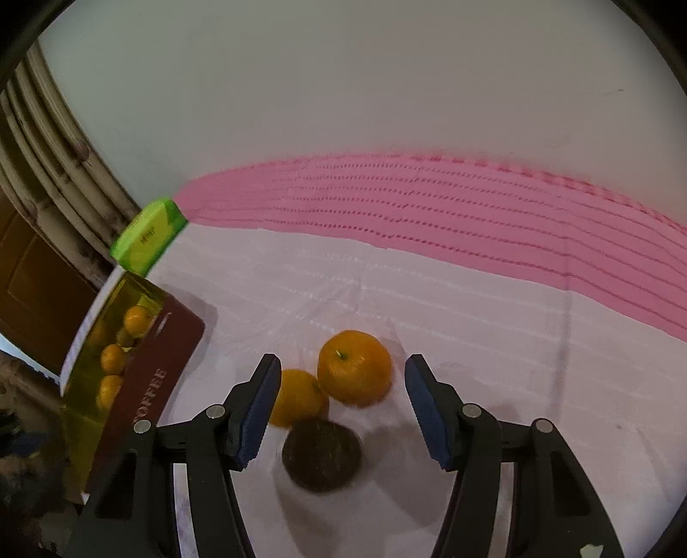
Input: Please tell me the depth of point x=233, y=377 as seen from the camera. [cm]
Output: Roughly 18.1 centimeters.
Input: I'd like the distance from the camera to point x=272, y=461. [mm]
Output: 136 millimeters from the camera.
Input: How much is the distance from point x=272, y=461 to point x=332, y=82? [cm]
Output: 35.7 centimeters
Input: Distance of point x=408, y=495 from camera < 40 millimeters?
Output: No
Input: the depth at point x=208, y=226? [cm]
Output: It's roughly 33.5 centimeters from the lens.
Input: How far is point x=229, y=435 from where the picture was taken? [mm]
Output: Estimated at 67 millimeters.
